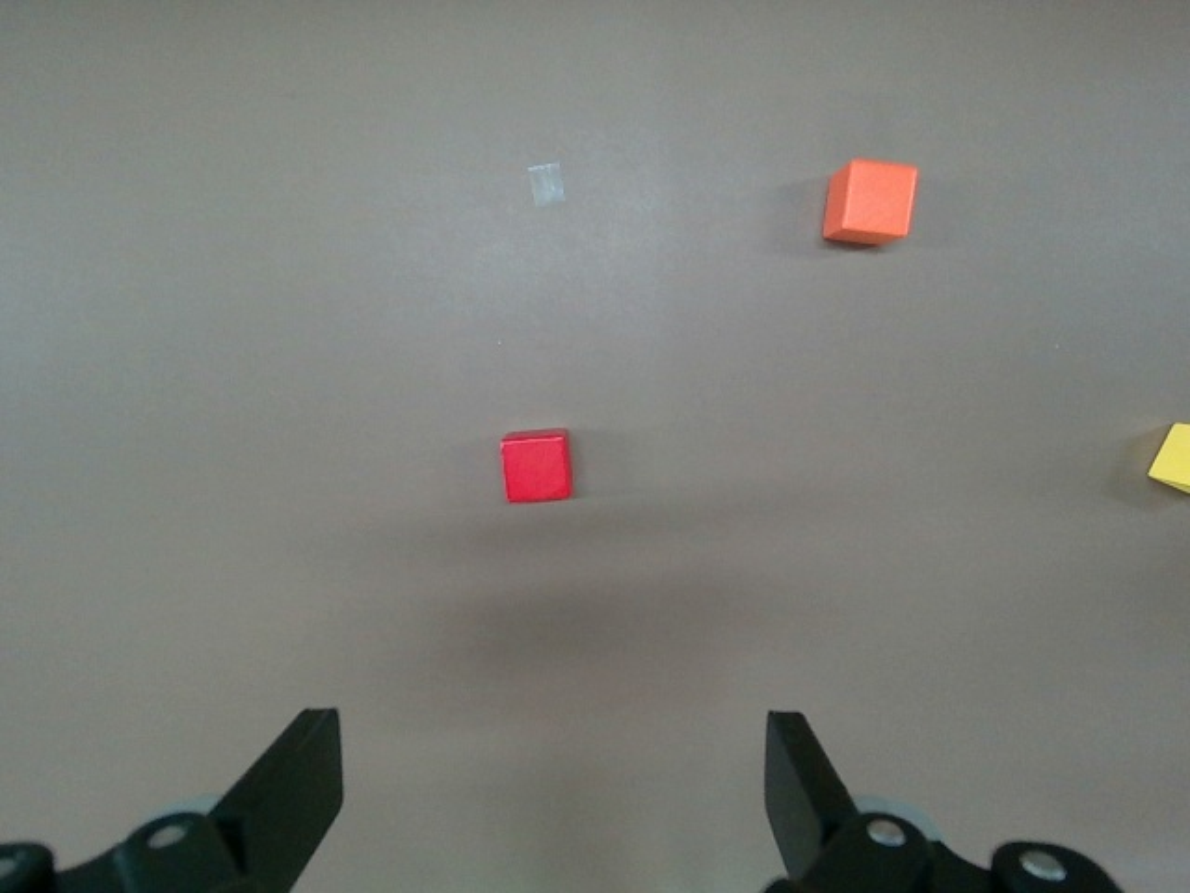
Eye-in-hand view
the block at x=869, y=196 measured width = 60 mm
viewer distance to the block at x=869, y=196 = 520 mm
